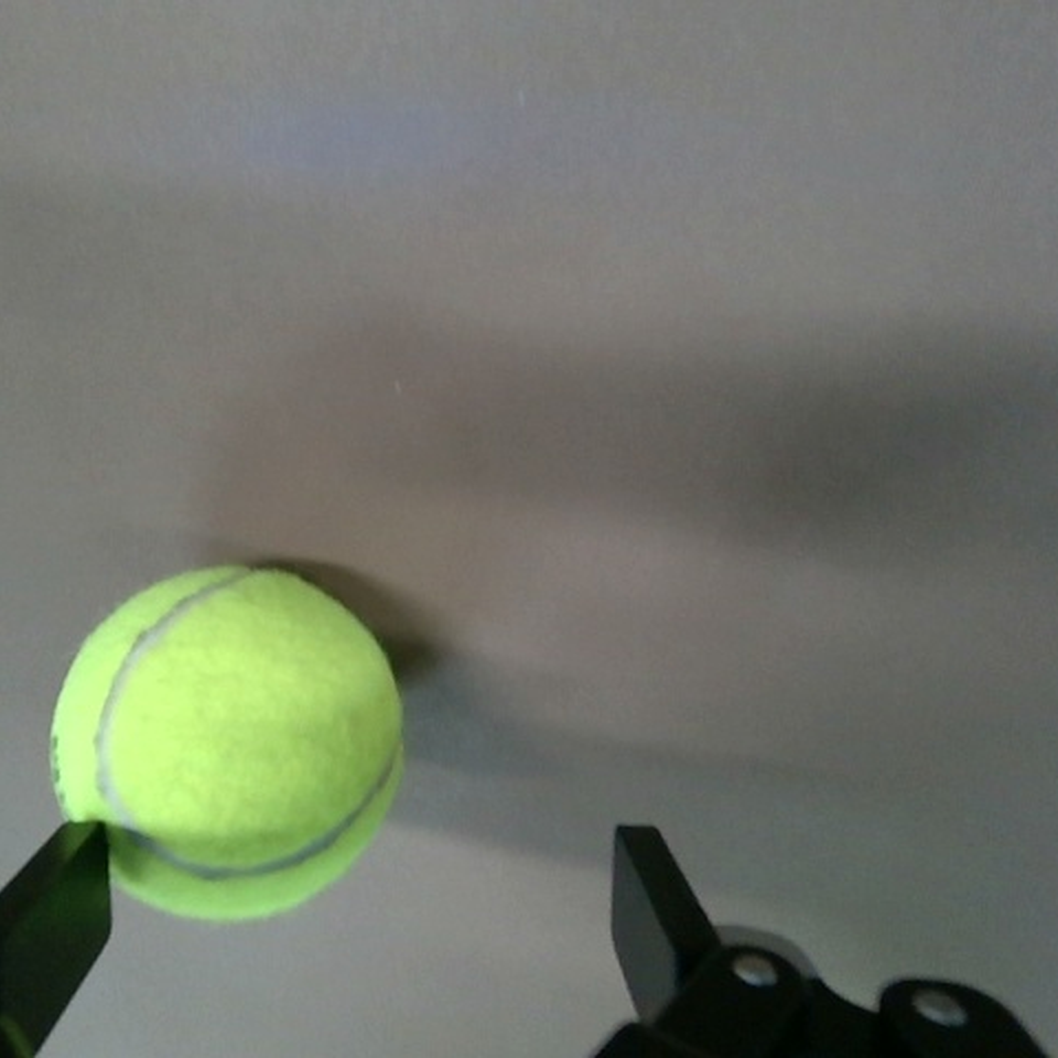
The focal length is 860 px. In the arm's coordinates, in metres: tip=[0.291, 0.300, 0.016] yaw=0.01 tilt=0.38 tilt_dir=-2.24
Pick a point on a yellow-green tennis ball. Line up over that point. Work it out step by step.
Yellow-green tennis ball: pixel (228, 717)
Where the gripper would land: (370, 842)
Gap right in the image ≈ -0.019 m
Gap up in the image ≈ 0.036 m
Image right, in the arm's axes = (cos(yaw), sin(yaw)) = (cos(0.01), sin(0.01)) = (1.000, 0.010)
Image up, in the arm's axes = (-sin(yaw), cos(yaw)) = (-0.010, 1.000)
Move = gap right * image right + gap up * image up = -0.019 * (1.000, 0.010) + 0.036 * (-0.010, 1.000) = (-0.019, 0.036) m
Goal = tip + move = (0.291, 0.300) + (-0.019, 0.036) = (0.272, 0.336) m
Distance to move = sqrt((-0.019)^2 + 0.036^2) = 0.041 m
Lined up to begin with (within 0.02 m)? 0.041 >= 0.02, so no
